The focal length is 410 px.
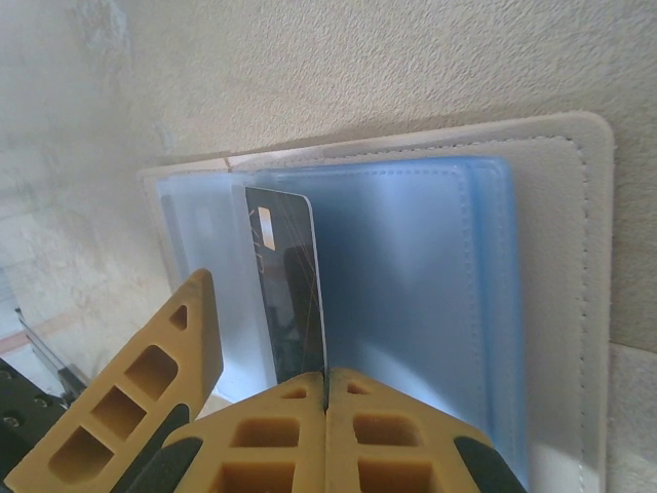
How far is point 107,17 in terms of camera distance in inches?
5.95

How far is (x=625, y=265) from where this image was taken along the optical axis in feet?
0.222

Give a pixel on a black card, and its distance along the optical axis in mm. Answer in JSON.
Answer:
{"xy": [290, 288], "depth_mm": 115}

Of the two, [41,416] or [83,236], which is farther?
[83,236]

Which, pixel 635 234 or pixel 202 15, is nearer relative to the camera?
pixel 635 234

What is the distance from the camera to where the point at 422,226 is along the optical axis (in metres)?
0.088

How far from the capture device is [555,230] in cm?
7.2

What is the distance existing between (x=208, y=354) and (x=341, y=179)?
62mm

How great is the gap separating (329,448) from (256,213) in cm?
7.5

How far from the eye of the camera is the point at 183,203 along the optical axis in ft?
0.518

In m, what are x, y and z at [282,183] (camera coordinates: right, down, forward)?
(-0.012, -0.017, 0.114)

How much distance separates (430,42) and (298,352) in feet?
0.279

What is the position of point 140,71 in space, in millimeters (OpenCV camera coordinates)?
(-69, -64, 149)

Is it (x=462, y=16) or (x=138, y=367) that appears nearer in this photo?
(x=462, y=16)

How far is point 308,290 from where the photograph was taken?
0.108 metres

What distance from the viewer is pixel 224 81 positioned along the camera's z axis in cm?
11.9

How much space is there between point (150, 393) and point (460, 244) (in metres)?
0.083

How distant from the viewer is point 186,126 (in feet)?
0.462
